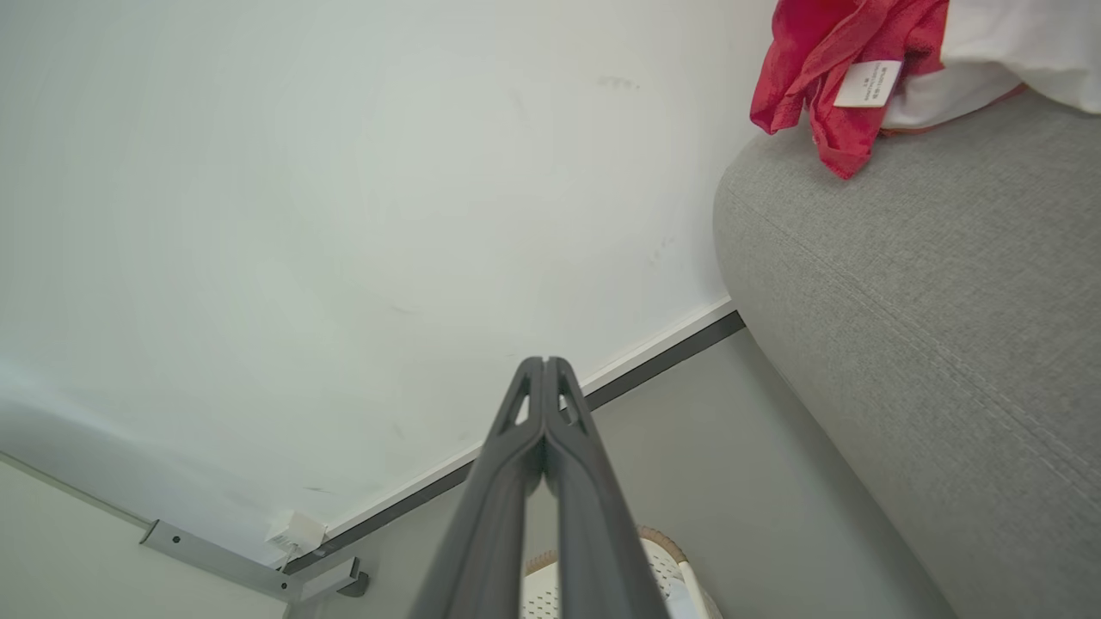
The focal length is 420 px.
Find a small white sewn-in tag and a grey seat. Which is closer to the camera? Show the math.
Small white sewn-in tag: pixel (865, 91), depth ≈ 23.6 cm
Grey seat: pixel (912, 272), depth ≈ 21.5 cm
Depths: 21.5 < 23.6
Answer: grey seat
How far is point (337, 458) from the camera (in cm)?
83.7
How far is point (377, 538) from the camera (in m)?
0.951
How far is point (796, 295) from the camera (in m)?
0.295
